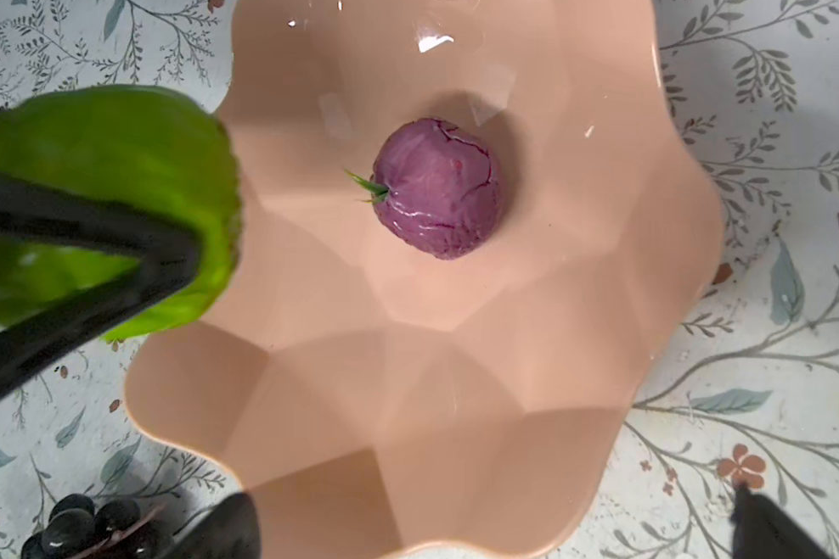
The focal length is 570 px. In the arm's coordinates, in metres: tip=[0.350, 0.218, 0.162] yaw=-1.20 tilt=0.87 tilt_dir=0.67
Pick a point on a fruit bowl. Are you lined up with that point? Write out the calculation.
Fruit bowl: pixel (405, 392)
Spot straight below the gripper: (587, 480)
Offset right in the picture ≈ -0.087 m
Offset up in the picture ≈ 0.027 m
Picture right, in the arm's axes = (cos(yaw), sin(yaw)) = (cos(-1.20), sin(-1.20)) = (0.362, -0.932)
Picture up, in the arm's axes = (-sin(yaw), cos(yaw)) = (0.932, 0.362)
Move = offset right × picture right + offset up × picture up = -0.087 × (0.362, -0.932) + 0.027 × (0.932, 0.362) = (-0.006, 0.091) m
Target = tip + move = (0.350, 0.218) + (-0.006, 0.091) = (0.344, 0.309) m
Distance to move = √((-0.006)² + 0.091²) = 0.091 m
Lined up (within 0.02 m)? 0.091 ≥ 0.02, so no
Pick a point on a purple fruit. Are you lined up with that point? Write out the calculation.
Purple fruit: pixel (434, 187)
Spot straight below the gripper: (587, 480)
Offset right in the picture ≈ -0.055 m
Offset up in the picture ≈ 0.096 m
Picture right, in the arm's axes = (cos(yaw), sin(yaw)) = (cos(-1.20), sin(-1.20)) = (0.362, -0.932)
Picture up, in the arm's axes = (-sin(yaw), cos(yaw)) = (0.932, 0.362)
Move = offset right × picture right + offset up × picture up = -0.055 × (0.362, -0.932) + 0.096 × (0.932, 0.362) = (0.070, 0.086) m
Target = tip + move = (0.350, 0.218) + (0.070, 0.086) = (0.420, 0.304) m
Distance to move = √(0.070² + 0.086²) = 0.111 m
Lined up (within 0.02 m)? 0.111 ≥ 0.02, so no
